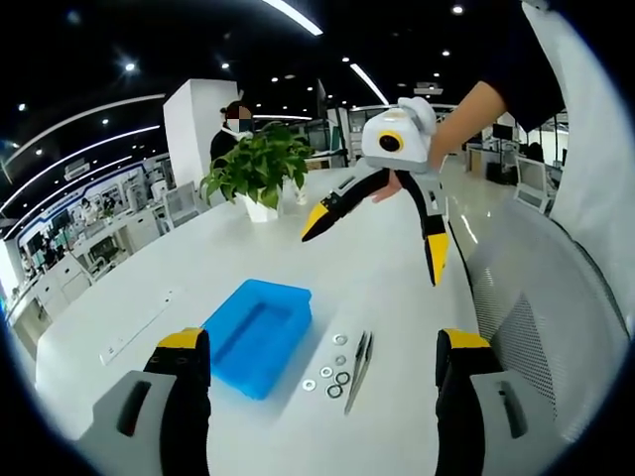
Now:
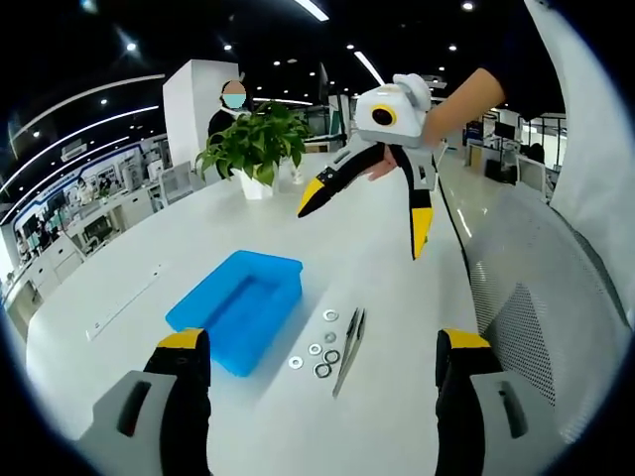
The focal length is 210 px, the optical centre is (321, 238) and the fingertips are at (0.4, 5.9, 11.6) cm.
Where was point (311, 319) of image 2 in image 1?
[321, 344]
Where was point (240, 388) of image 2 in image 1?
[258, 410]
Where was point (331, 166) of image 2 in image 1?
[336, 191]
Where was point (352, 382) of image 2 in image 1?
[362, 401]
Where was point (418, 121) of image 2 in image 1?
[424, 146]
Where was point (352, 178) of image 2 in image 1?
[357, 202]
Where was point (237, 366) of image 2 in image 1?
[254, 390]
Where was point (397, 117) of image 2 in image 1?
[404, 143]
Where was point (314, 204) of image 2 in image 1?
[318, 229]
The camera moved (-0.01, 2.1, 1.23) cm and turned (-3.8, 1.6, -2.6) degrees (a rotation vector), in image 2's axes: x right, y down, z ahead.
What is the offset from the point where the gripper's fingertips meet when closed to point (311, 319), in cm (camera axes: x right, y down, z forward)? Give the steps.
In image 1: (321, 344)
Lens distortion: small
Corrected for the turn = (321, 344) rotated by (3.8, -1.6, 2.6) degrees = (311, 327)
Shift in y = 327 - 319 = 8 px, too small to triangulate
Depth by eye ≈ 25.4 cm
Right of the camera ≈ -1.3 cm
Down from the camera ≈ 10.3 cm
Offset = (right, down, depth) - fingertips = (-1.3, 10.3, 25.4) - (0.4, 5.9, 11.6) = (-1.7, 4.4, 13.8) cm
Between the fingers? no
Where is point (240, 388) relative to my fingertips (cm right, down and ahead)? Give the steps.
In image 1: (258, 410)
Lens distortion: too large to triangulate
Depth by eye ≈ 16.8 cm
Right of the camera ≈ -8.6 cm
Down from the camera ≈ 15.8 cm
Offset = (right, down, depth) - fingertips = (-8.6, 15.8, 16.8) - (0.4, 5.9, 11.6) = (-9.0, 9.9, 5.2) cm
Between the fingers? no
